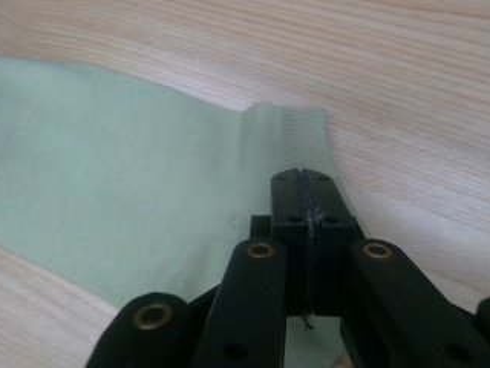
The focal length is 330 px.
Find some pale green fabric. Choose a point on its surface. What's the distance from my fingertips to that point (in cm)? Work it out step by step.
Where the fingertips would meet: pixel (292, 203), depth: about 11.2 cm
Pale green fabric: pixel (107, 174), depth: about 12.4 cm
Forward = object depth - fingertip depth = 12.4 - 11.2 = 1.2 cm
Right of the fingertips: about -6.8 cm
Down from the fingertips: about -1.0 cm
Total distance = sqrt(forward^2 + right^2 + down^2) = sqrt(1.2^2 + (-6.8)^2 + (-1.0)^2) = 7.0 cm
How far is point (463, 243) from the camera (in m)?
0.109
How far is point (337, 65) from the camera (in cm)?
13.1
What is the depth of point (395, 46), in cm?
13.2
